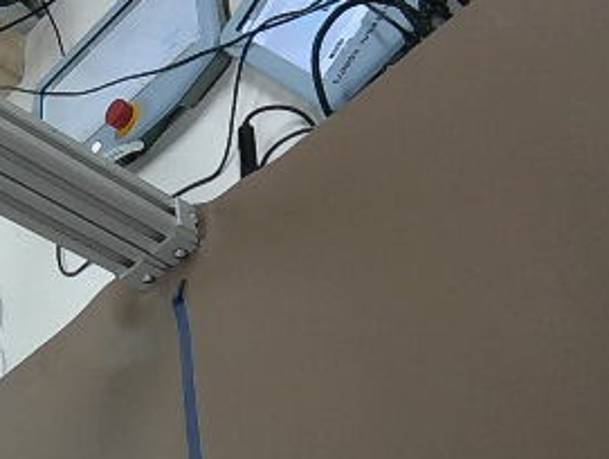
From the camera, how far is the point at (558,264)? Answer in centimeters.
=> 49.3
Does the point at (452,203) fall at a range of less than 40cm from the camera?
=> Nope
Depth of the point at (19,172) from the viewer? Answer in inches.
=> 24.2
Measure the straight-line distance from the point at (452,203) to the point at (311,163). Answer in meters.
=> 0.125
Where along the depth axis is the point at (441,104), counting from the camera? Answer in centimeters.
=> 59.6
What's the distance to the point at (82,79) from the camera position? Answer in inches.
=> 44.6
